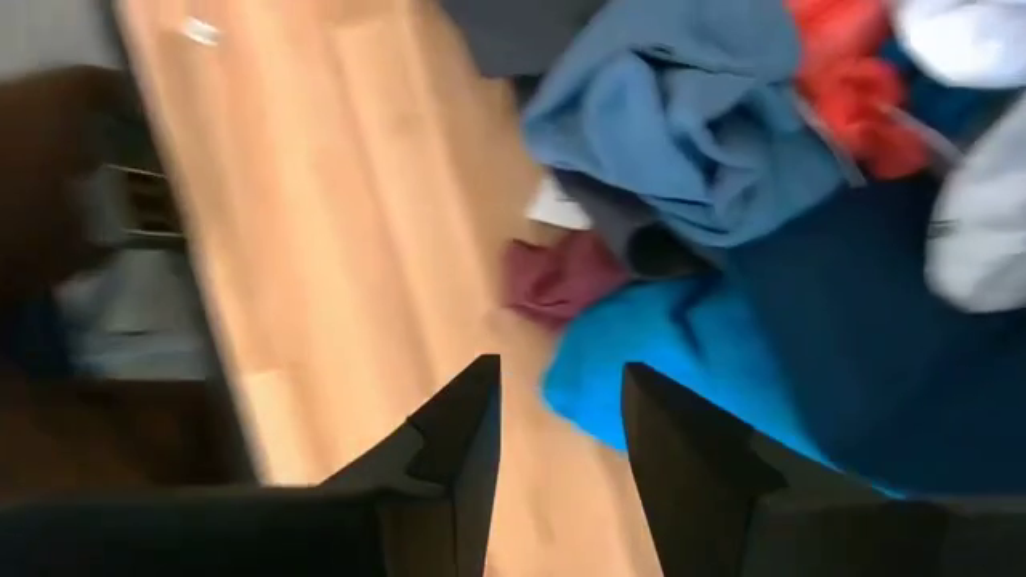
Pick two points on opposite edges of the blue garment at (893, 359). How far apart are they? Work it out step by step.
Actual span: about 9.9 cm
Endpoints: (792, 409), (989, 314)
Span in pixels = sqrt((989 - 792)^2 + (409 - 314)^2) = 219 px
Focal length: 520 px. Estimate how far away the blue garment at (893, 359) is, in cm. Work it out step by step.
Depth = focal length * actual span / span in pixels = 520 * 9.9 / 219 = 23.5 cm
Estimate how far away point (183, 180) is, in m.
0.362
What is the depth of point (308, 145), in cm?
34.9
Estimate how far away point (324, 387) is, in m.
0.358
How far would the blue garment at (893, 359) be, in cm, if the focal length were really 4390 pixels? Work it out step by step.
Depth = focal length * actual span / span in pixels = 4390 * 9.9 / 219 = 198.5 cm
